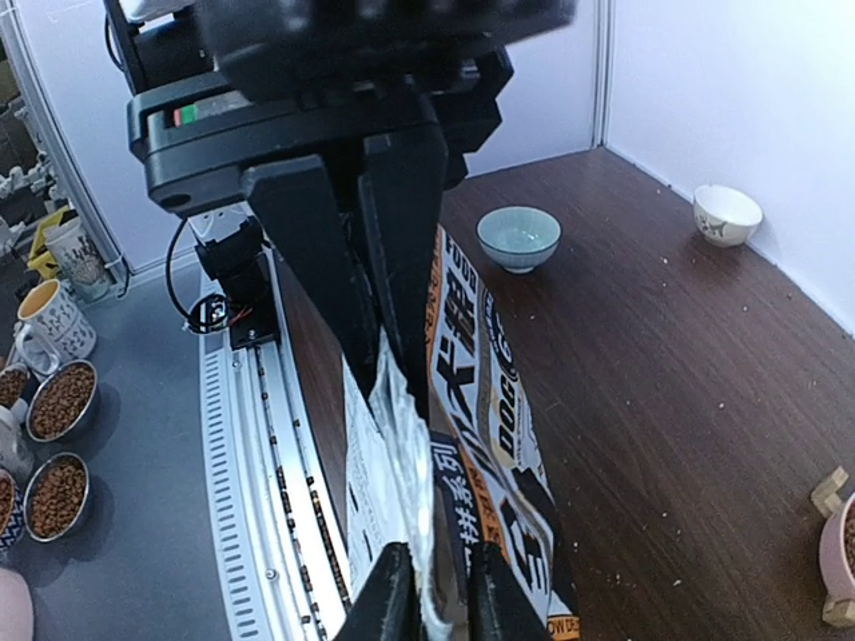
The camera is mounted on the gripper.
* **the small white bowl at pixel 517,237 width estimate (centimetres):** 10.4
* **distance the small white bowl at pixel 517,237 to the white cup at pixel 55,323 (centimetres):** 69.2
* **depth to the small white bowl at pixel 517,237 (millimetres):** 618
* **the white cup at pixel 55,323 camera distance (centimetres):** 50.4
